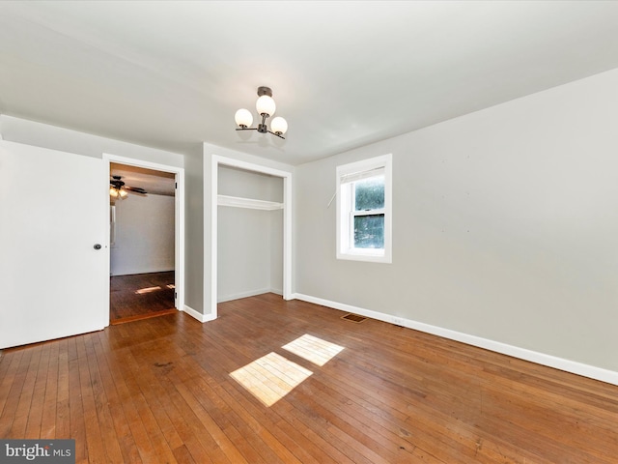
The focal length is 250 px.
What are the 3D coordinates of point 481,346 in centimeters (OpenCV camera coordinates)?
(192, 127, 276)

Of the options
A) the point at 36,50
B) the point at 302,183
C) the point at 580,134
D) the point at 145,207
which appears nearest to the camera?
the point at 36,50

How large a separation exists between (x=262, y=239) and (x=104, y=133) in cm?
303

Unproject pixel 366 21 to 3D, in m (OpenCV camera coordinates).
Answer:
(0.37, -1.34, 1.59)

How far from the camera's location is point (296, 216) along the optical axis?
193 inches

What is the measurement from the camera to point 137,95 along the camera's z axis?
2.41 meters

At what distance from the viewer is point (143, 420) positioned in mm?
1701

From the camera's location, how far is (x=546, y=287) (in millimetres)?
2412

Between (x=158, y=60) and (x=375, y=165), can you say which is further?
(x=375, y=165)

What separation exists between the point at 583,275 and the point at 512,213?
771 millimetres

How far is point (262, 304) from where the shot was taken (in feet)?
14.8

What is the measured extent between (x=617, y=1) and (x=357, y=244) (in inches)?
128

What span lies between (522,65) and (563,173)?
1.09 metres

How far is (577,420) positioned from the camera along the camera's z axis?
1.72m

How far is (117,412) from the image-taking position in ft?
5.86

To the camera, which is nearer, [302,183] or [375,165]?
[375,165]

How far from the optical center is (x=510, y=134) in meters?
2.60

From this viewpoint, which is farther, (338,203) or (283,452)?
(338,203)

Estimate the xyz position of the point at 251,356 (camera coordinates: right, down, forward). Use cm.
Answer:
(-61, 131, 262)

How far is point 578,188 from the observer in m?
2.27

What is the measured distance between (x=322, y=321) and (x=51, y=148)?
423cm

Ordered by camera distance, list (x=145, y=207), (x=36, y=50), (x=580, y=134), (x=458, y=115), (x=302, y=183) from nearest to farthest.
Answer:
(x=36, y=50), (x=580, y=134), (x=458, y=115), (x=302, y=183), (x=145, y=207)

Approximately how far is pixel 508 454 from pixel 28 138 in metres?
5.42
